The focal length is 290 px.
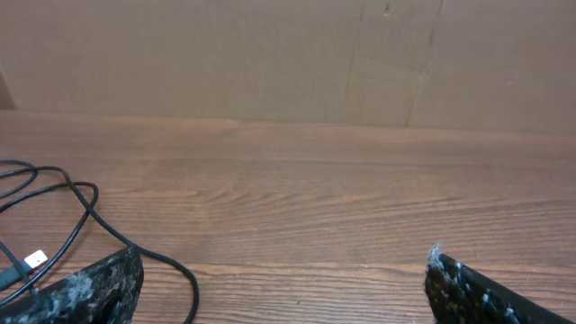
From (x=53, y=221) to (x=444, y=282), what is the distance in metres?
0.398

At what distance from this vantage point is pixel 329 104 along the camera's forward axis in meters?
0.613

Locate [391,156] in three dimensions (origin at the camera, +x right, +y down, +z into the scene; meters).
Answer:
(0.183, -0.011, 0.519)

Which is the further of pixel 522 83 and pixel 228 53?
pixel 522 83

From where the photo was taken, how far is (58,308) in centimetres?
6.1

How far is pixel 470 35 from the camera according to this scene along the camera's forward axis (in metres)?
0.557

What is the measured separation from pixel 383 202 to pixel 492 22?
43.3 centimetres

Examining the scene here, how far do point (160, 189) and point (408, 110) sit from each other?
0.511 m

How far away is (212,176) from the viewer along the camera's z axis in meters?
0.428

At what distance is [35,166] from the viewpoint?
0.421 m

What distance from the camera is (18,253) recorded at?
290 mm

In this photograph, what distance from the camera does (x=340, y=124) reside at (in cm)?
62.7

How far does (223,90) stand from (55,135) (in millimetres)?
305

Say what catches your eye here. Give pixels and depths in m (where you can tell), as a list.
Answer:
- brown cardboard wall (288,54): 0.560 m
- cables (89,211)

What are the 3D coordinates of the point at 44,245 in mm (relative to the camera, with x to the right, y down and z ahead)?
(-253, 86, 299)

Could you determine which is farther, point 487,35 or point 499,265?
point 487,35

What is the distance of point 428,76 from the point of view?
592mm

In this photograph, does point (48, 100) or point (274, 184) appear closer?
point (274, 184)
